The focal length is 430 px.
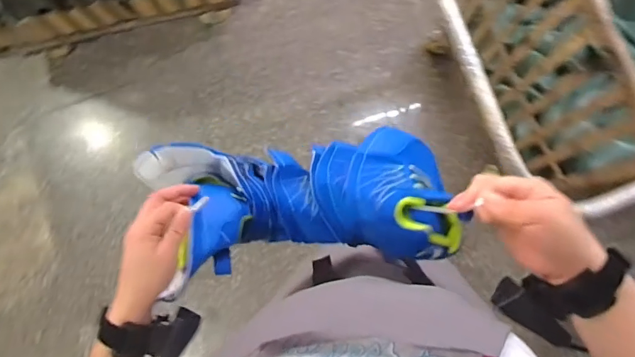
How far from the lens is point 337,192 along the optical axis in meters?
0.539

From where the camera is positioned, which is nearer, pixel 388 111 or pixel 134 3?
pixel 134 3

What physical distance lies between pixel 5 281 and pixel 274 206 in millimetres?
1389

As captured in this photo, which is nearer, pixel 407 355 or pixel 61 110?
pixel 407 355

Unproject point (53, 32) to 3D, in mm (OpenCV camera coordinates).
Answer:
(-827, -457, 1340)

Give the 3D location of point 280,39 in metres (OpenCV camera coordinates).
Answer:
(-0.126, -0.476, 1.471)

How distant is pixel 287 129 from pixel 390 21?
56.3 cm

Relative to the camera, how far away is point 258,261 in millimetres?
1437

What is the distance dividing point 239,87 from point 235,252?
562 millimetres

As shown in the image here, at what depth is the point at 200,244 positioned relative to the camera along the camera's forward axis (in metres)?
0.456

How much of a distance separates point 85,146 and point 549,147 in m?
1.466

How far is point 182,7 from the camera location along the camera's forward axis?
1289 mm

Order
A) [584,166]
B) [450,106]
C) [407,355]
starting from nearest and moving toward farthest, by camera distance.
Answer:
1. [407,355]
2. [584,166]
3. [450,106]

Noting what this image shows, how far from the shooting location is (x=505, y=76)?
1090mm

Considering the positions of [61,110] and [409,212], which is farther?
[61,110]

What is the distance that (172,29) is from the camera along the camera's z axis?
5.077 feet

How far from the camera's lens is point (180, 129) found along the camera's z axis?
152.7 cm

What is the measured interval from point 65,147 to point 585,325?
1606mm

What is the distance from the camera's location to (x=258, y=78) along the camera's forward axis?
1475 millimetres

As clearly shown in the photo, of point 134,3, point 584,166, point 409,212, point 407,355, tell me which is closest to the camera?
point 407,355

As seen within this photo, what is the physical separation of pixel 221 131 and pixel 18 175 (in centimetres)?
71.8

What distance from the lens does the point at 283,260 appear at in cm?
146.1

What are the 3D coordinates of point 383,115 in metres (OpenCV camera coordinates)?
(0.228, -0.220, 1.490)
